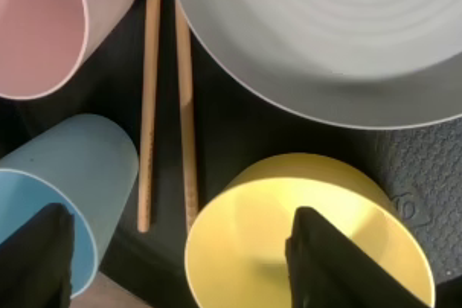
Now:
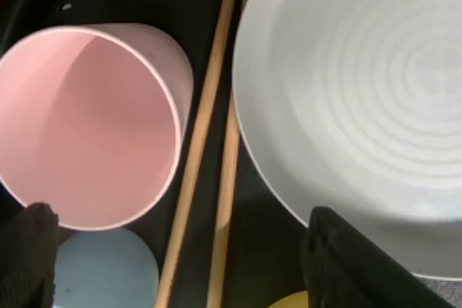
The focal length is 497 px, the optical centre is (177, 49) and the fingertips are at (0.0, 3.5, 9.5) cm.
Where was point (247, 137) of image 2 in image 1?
[191, 19]
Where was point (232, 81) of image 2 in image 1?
out of view
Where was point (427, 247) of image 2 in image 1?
[377, 102]
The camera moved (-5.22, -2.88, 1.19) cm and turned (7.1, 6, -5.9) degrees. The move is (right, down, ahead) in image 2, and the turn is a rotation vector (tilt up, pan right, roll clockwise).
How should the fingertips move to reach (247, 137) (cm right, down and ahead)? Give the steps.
Match in image 1: (191, 19)
Lens distortion: small
Corrected for the turn = (191, 19) rotated by (-7.1, -6, 5.9) degrees = (139, 80)
Shift in x = 139 - 247 = -108 px
Pixels from centre = 139 - 177 = -38 px
Depth = (focal length × move right - pixels from centre × move ahead) / shift = (497 × (-5.22) - (-38) × 1.19) / (-108) = (-2594.34 - (-45.22)) / (-108) = -2549.12 / (-108) = 23.6 cm
Right of the camera = (x - centre x) × depth / focal length = (247 - 177) × 23.6 / 497 = 3.3 cm
Down from the camera = (y - centre y) × depth / focal length = (137 - 49) × 23.6 / 497 = 4.2 cm
From the fingertips = (right, down, depth) - fingertips = (3.3, 4.2, 23.6) - (0.0, 3.5, 9.5) = (3.3, 0.7, 14.1) cm
Would closing now pinch that exact spot? no
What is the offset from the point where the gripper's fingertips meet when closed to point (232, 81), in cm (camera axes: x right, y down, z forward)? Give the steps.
Match in image 1: out of view, so can't triangulate
Depth by eye ≈ 23.0 cm
Right of the camera = (x - centre x) × depth / focal length = (232 - 177) × 23.0 / 497 = 2.5 cm
Down from the camera = (y - centre y) × depth / focal length = (81 - 49) × 23.0 / 497 = 1.5 cm
From the fingertips = (right, down, depth) - fingertips = (2.5, 1.5, 23.0) - (0.0, 3.5, 9.5) = (2.5, -2.0, 13.5) cm
Would closing now pinch that exact spot? no
